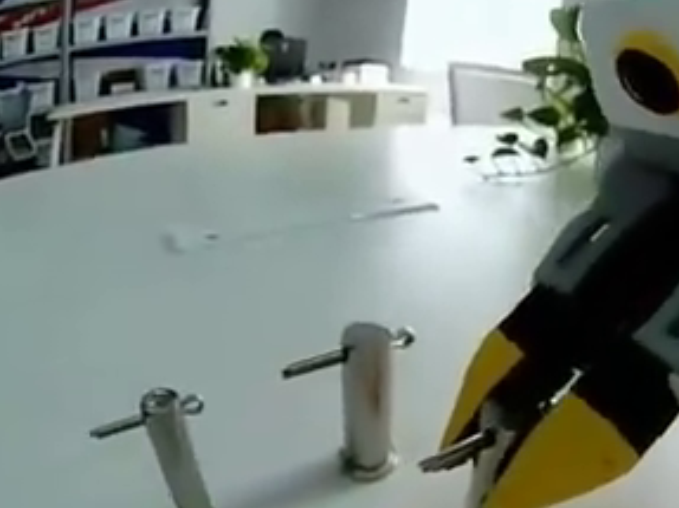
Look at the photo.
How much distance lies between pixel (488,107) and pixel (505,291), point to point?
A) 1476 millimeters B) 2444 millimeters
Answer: A
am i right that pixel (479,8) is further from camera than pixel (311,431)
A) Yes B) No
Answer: A
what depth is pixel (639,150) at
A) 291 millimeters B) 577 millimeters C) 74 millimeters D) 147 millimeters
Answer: D
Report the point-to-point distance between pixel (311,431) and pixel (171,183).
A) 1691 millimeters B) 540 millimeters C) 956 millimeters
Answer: B
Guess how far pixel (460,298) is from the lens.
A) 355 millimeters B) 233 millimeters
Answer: A
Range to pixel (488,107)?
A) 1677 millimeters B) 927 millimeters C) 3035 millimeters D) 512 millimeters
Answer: A
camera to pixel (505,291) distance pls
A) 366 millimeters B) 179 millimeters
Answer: A
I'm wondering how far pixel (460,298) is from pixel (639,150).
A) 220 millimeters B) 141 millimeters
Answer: A
